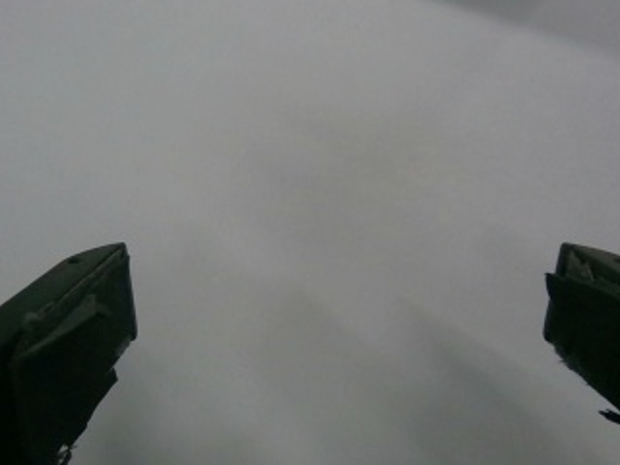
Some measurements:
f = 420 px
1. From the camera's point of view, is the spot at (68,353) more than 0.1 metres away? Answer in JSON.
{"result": false}
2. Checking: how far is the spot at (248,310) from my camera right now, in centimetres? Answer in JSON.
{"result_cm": 13.5}
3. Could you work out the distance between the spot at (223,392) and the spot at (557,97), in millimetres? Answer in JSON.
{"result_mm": 165}
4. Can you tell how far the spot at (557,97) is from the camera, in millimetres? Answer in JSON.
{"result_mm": 168}
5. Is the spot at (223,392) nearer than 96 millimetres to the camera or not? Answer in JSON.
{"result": false}
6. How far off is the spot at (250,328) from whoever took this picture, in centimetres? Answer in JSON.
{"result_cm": 13.3}
